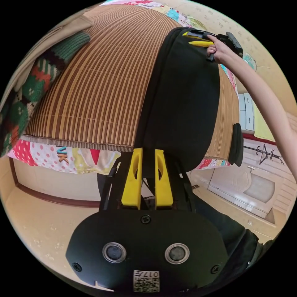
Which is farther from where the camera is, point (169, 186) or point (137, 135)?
point (137, 135)

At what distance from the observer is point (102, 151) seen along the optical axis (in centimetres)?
16.0

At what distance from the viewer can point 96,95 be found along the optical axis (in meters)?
0.125

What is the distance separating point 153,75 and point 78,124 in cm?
20.0

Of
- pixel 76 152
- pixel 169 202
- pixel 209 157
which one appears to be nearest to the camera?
pixel 169 202

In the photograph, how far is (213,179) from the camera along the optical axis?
2.084 metres

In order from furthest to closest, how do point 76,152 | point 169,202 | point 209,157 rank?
point 209,157, point 76,152, point 169,202

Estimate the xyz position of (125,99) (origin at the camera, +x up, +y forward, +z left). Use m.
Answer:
(0.105, 0.154, 0.050)

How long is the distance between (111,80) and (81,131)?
4.55 inches

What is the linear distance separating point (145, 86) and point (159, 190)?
0.209 meters

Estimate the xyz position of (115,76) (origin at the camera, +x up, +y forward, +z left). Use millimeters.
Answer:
(152, 130, 70)

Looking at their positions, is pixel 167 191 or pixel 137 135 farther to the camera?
pixel 137 135

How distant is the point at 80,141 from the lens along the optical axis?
0.129 meters

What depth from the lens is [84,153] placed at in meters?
0.143

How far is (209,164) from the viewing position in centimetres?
43.5

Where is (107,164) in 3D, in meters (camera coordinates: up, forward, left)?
(-0.028, 0.179, 0.094)

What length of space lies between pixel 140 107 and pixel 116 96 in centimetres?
5.6

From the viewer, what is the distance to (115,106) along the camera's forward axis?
14.9 cm

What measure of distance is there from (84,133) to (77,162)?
0.066m

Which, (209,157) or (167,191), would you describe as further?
(209,157)

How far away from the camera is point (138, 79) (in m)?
0.156

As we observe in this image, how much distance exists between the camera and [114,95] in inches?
5.60

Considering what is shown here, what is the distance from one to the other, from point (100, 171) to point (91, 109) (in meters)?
0.140
